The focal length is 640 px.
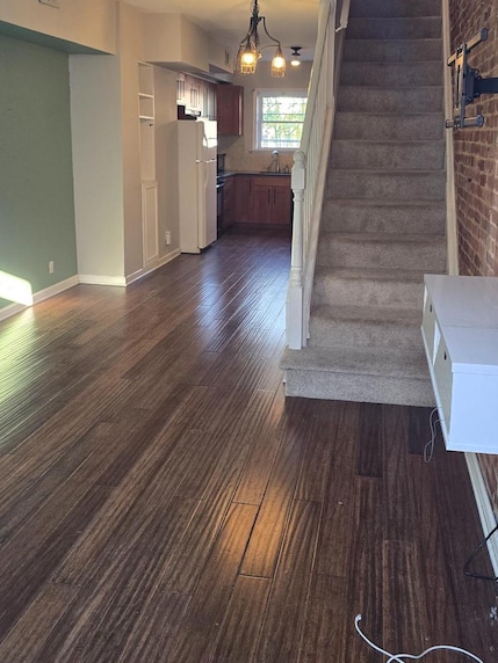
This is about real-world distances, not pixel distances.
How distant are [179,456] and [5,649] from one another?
120cm

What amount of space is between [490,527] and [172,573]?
3.85 feet

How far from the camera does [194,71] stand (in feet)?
23.7

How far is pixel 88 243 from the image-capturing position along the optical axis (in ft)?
20.2

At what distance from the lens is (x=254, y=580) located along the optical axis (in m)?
2.24

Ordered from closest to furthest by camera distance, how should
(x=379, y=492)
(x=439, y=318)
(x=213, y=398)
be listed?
(x=439, y=318)
(x=379, y=492)
(x=213, y=398)

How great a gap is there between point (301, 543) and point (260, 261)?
515cm

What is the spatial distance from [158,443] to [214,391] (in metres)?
0.68

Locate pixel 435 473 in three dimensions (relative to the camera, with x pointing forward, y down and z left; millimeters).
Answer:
(2921, 628, -834)

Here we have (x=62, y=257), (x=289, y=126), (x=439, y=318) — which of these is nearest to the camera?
(x=439, y=318)

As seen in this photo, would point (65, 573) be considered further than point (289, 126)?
No

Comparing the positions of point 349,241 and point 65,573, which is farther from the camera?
point 349,241

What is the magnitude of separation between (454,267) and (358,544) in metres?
2.00

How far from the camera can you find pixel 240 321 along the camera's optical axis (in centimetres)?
506

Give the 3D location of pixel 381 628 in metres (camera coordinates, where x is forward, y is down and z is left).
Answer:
(2.03, 0.89, -0.40)

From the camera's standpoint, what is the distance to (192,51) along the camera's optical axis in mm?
6417

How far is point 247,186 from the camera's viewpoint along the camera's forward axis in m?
9.64

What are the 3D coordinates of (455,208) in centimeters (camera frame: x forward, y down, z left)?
(404, -79, -133)

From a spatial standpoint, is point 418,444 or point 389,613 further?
point 418,444

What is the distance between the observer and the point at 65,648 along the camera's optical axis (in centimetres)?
195

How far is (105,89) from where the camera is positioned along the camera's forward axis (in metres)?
5.68

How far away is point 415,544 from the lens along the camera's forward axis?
2.43 m

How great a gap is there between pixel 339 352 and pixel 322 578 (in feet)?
5.51
